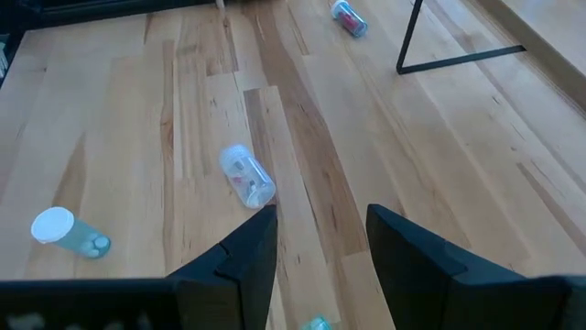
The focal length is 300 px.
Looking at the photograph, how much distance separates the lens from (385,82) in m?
0.380

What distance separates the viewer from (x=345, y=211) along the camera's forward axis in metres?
0.287

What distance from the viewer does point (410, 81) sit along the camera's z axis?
0.380 m

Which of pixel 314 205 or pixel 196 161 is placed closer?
pixel 314 205

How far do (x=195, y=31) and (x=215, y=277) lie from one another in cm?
47.1

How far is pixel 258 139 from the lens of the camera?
0.336m

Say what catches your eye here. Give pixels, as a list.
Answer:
- clear bottle [248, 177]

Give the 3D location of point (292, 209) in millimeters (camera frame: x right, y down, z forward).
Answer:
(-6, 43, 289)

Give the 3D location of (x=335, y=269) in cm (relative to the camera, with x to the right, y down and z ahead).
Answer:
(3.2, 9.0, 25.8)

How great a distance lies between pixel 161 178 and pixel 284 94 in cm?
17.3

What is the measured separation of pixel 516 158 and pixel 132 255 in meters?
0.399

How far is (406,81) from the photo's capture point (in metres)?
0.380

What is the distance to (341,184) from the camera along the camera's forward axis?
0.302 meters

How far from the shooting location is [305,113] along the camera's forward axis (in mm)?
355

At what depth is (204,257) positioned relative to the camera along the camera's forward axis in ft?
0.221

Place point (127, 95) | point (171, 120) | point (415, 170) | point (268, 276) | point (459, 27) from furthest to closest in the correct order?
point (459, 27), point (127, 95), point (171, 120), point (415, 170), point (268, 276)

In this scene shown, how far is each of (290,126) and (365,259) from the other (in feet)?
0.553

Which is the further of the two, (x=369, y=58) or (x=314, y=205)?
(x=369, y=58)
